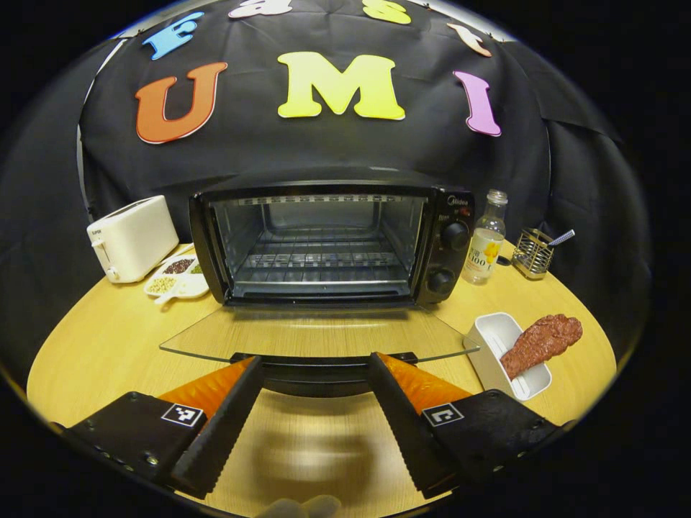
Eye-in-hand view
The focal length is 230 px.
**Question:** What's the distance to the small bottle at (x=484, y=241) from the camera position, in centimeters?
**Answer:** Somewhere near 32.6 cm.

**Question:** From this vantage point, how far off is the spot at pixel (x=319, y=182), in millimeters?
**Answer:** The depth is 211 mm.

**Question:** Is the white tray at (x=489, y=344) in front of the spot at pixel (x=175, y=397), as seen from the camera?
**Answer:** no

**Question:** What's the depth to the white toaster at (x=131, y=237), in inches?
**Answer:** The depth is 11.7 in.

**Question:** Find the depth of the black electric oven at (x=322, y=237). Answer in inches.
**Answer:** Depth: 16.4 in.

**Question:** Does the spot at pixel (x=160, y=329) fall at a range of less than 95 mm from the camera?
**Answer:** no

